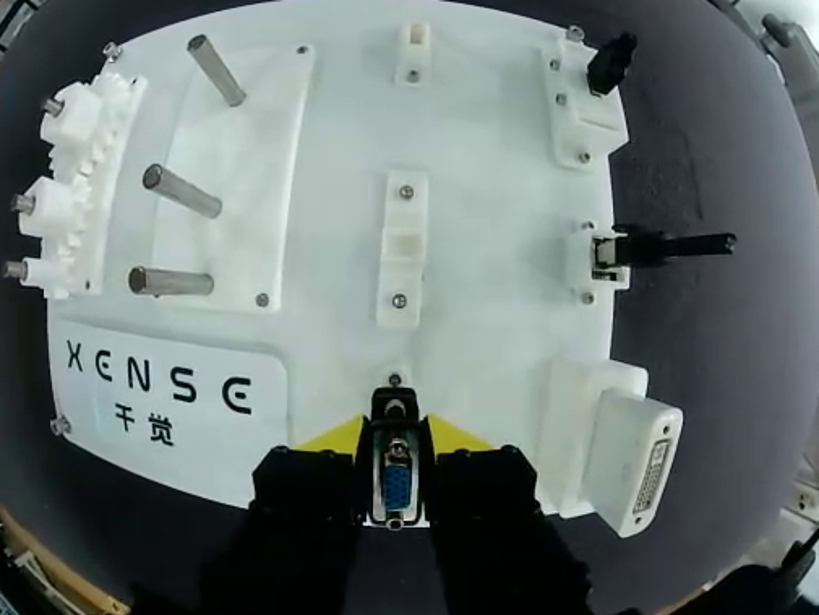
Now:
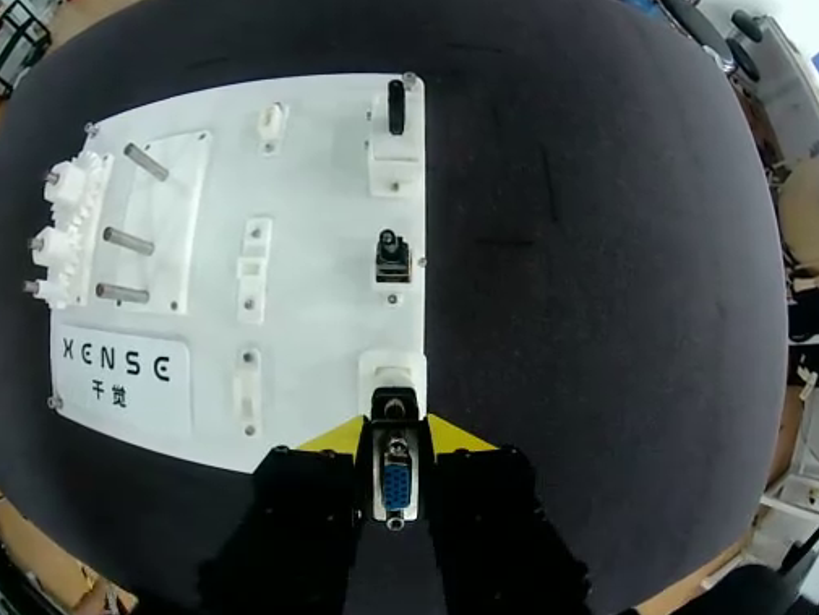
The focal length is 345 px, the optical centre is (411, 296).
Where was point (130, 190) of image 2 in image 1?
[177, 122]
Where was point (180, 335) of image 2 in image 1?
[270, 345]
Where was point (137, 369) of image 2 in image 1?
[191, 393]
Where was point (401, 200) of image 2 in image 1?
[590, 175]
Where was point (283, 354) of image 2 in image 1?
[445, 372]
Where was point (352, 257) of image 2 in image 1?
[541, 241]
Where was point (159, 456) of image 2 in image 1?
[228, 505]
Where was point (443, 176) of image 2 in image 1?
[615, 153]
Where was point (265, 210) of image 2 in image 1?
[414, 161]
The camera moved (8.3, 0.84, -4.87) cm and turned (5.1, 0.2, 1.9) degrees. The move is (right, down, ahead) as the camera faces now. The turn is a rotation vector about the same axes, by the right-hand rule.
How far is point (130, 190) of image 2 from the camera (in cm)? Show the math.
Match in image 1: (177, 122)
Lens distortion: too large to triangulate
Estimated depth ≈ 17.4 cm
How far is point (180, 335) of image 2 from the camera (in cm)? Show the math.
Match in image 1: (270, 345)
Lens distortion: too large to triangulate
Estimated depth ≈ 17.1 cm
